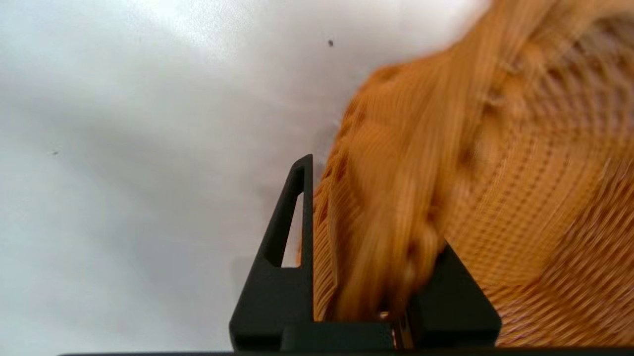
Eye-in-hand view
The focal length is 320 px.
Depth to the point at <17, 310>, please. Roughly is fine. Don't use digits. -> twelve centimetres
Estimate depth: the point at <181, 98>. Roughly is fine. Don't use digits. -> twelve centimetres
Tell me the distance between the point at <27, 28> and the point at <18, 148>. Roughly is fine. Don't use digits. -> four centimetres
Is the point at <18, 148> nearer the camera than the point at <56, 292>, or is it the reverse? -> the point at <18, 148>
